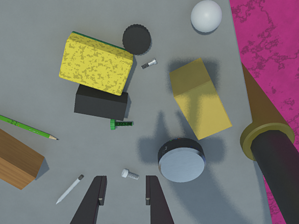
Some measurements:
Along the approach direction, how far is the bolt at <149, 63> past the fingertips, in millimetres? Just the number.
285

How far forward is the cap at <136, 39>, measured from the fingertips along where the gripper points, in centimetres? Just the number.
27.6

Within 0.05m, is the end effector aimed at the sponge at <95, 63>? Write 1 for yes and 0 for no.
0

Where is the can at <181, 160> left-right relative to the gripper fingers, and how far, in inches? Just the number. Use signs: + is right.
2.7

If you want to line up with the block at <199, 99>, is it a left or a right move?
right

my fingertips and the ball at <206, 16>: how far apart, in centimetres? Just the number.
26.7

